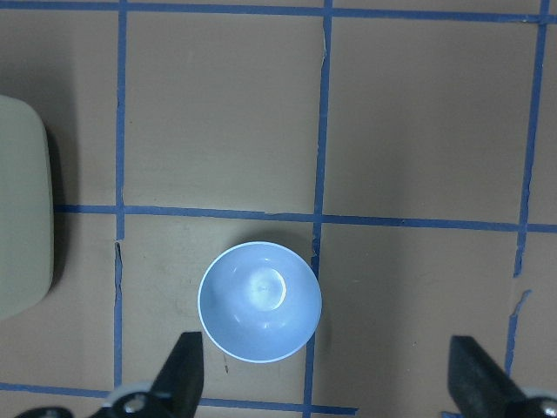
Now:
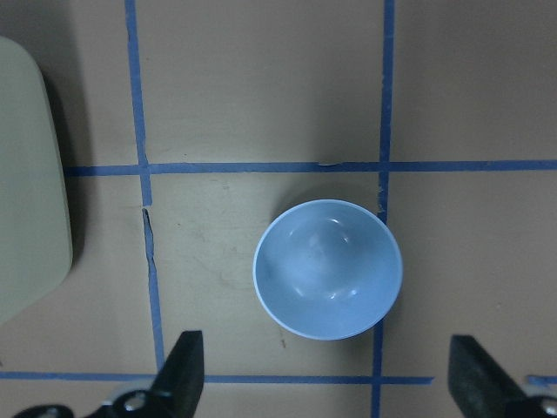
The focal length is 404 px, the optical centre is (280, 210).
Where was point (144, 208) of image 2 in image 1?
[117, 242]
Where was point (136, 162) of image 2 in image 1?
[114, 203]
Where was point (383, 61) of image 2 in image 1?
[317, 135]
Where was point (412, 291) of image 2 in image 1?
[340, 327]
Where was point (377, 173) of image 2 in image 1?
[311, 223]
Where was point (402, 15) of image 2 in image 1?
[332, 101]
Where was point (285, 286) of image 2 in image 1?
[229, 316]
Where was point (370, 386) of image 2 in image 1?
[301, 414]
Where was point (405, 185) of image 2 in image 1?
[334, 235]
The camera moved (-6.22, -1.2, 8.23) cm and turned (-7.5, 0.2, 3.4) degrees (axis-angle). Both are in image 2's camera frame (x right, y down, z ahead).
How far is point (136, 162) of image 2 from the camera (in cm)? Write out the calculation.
In image 1: (114, 203)
Lens distortion: small
With the camera's turn undone = (114, 203) rotated by (7.5, -0.2, -3.4) degrees = (109, 160)
Disparity in x = 109 - 136 = -27 px
Pixels from centre = 109 - 280 = -171 px
Depth = (focal length · move right - pixels from centre · move ahead) / disparity = (404 · (-6.22) - (-171) · 8.23) / (-27) = (-2512.88 - (-1407.33)) / (-27) = -1105.55 / (-27) = 40.9 cm
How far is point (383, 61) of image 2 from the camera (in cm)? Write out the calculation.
In image 1: (317, 135)
Lens distortion: small
With the camera's turn undone = (317, 135) rotated by (7.5, -0.2, -3.4) degrees = (311, 77)
Disparity in x = 311 - 383 = -72 px
Pixels from centre = 311 - 280 = 31 px
Depth = (focal length · move right - pixels from centre · move ahead) / disparity = (404 · (-6.22) - 31 · 8.23) / (-72) = (-2512.88 - 255.13) / (-72) = -2768.01 / (-72) = 38.4 cm
